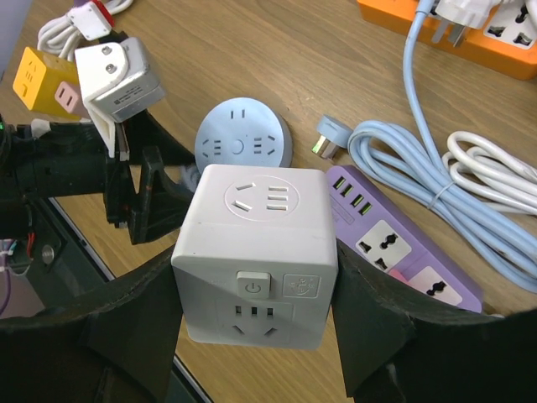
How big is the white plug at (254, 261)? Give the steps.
Real size ≈ 7.6 cm
Opposite edges: (249, 345), (260, 167)
Apparent size = √((260 - 249)² + (345 - 167)²) = 178 px
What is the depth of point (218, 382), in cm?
38.2
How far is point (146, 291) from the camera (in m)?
0.097
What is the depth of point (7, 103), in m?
0.585
